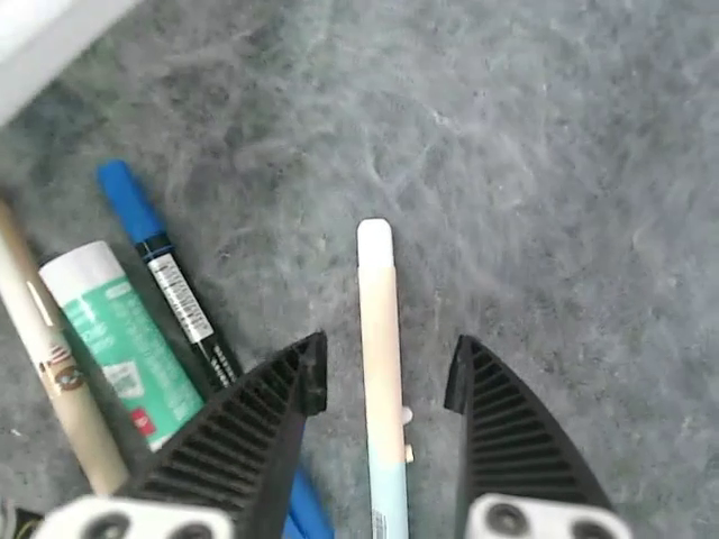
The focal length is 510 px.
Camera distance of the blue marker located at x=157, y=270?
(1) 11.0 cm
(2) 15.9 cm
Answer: 2
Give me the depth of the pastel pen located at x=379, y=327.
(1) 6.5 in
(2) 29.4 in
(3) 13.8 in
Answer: 1
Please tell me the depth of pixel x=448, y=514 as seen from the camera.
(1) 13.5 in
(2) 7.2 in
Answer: 2
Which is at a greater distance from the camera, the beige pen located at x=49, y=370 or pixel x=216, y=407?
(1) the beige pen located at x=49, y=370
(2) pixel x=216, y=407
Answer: 1
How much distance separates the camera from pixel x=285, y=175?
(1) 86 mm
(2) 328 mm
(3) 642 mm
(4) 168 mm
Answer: 4
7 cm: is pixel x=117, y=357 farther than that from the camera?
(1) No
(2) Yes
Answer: 2
